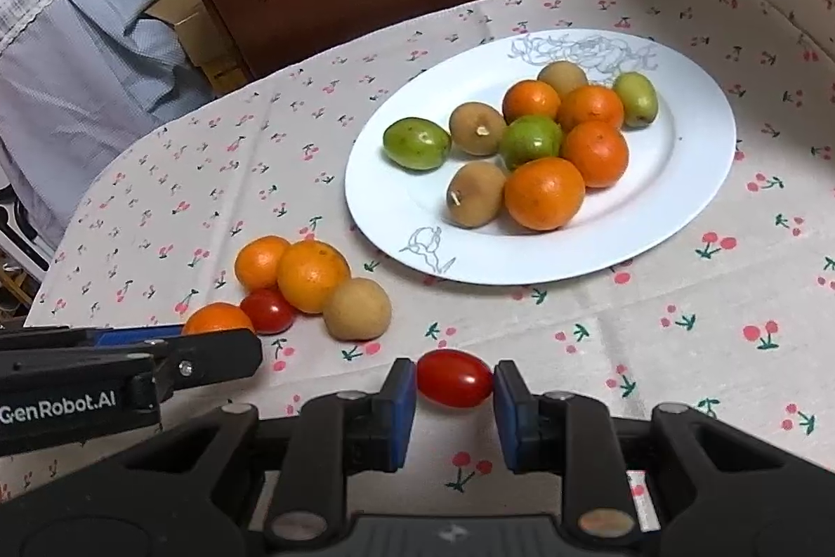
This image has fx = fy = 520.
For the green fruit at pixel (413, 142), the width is 3.6 cm.
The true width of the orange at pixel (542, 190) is 3.4 cm.
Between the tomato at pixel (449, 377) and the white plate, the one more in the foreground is the tomato.
